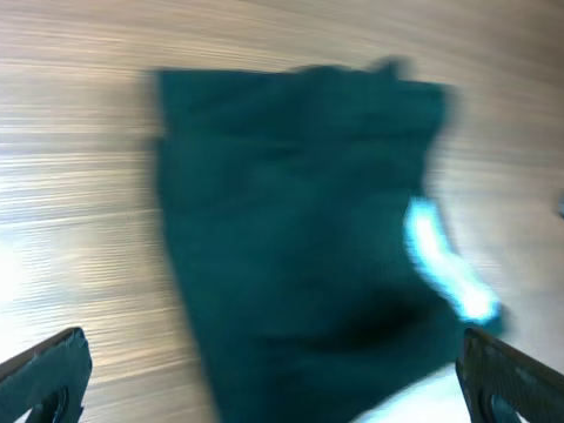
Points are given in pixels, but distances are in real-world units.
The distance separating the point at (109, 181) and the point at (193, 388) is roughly 15.4 centimetres.
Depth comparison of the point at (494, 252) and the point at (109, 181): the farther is the point at (494, 252).
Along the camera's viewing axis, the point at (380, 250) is 34.2 centimetres out.
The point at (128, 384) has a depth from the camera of 24.5 centimetres.
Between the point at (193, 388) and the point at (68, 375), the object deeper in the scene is the point at (193, 388).
